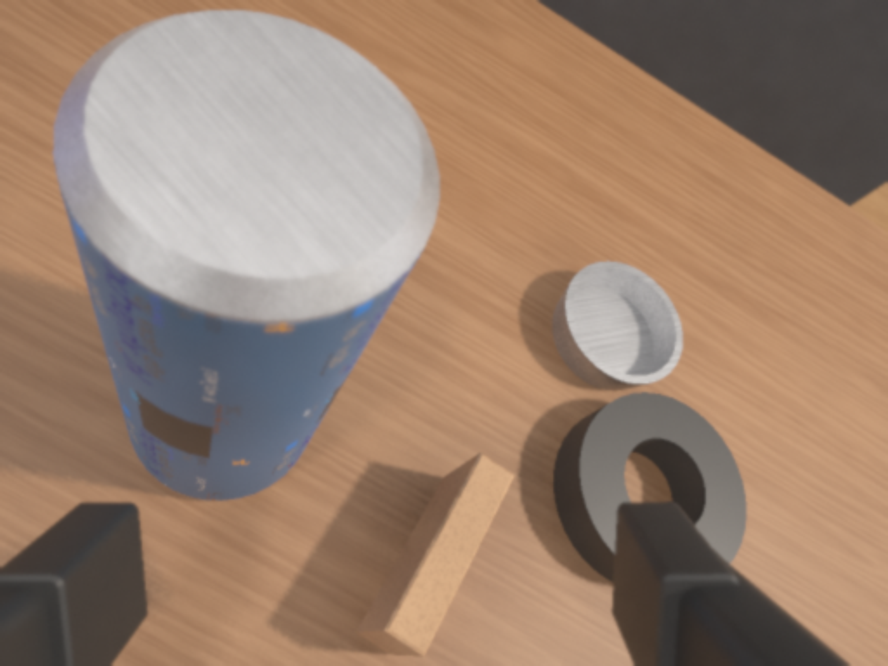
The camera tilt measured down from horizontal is 59 degrees.
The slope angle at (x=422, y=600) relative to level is 0 degrees.
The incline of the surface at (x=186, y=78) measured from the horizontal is 0 degrees.
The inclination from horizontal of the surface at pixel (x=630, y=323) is 0 degrees.
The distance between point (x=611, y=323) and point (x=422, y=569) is 5 in.
